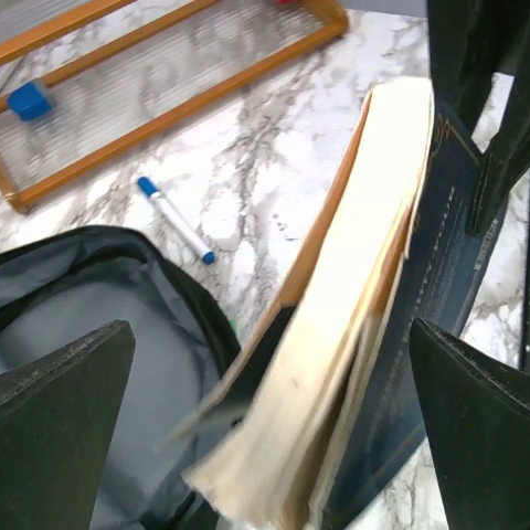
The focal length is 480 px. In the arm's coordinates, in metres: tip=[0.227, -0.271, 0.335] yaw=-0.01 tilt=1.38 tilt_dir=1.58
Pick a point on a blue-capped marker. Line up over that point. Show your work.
Blue-capped marker: pixel (173, 219)
Spot straight below the gripper: (272, 340)
Offset right in the image ~ -0.151 m
Offset up in the image ~ 0.258 m
Image right, in the arm's axes = (cos(yaw), sin(yaw)) = (cos(-0.01), sin(-0.01)) = (1.000, -0.010)
Image up, in the arm's axes = (-sin(yaw), cos(yaw)) = (0.010, 1.000)
Move = offset right * image right + offset up * image up = -0.151 * (1.000, -0.010) + 0.258 * (0.010, 1.000) = (-0.148, 0.260) m
Target = tip + move = (0.227, -0.271) + (-0.148, 0.260) = (0.079, -0.011) m
Length of the move = sqrt((-0.148)**2 + 0.260**2) = 0.299 m
Already lined up (within 0.02 m)? 0.299 >= 0.02, so no
